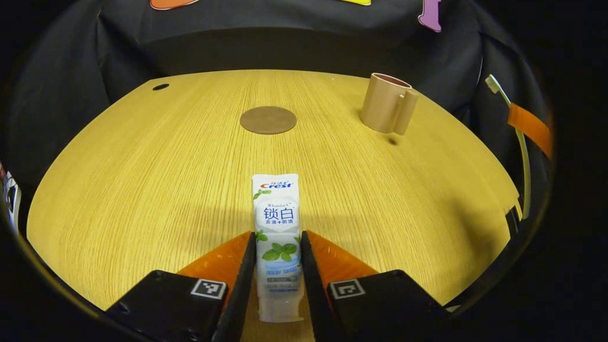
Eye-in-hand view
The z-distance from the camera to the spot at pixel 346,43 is 46.6 centimetres.
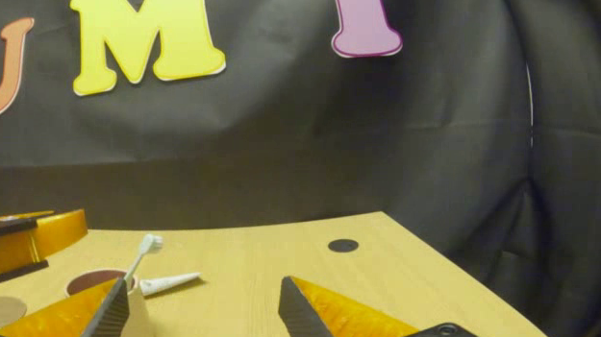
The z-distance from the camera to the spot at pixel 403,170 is 65.8 centimetres.
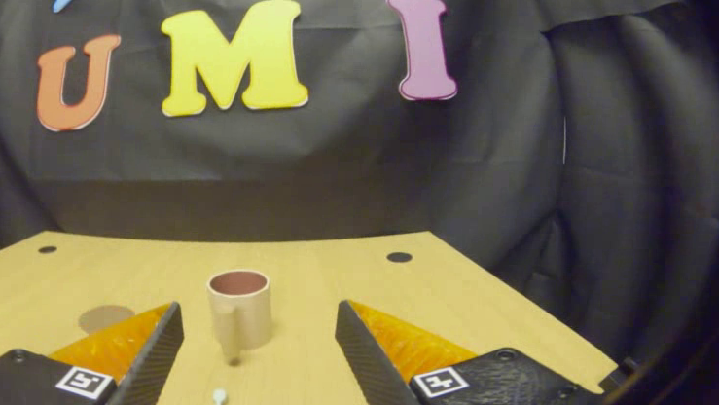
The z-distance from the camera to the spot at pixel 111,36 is 50.7 centimetres.
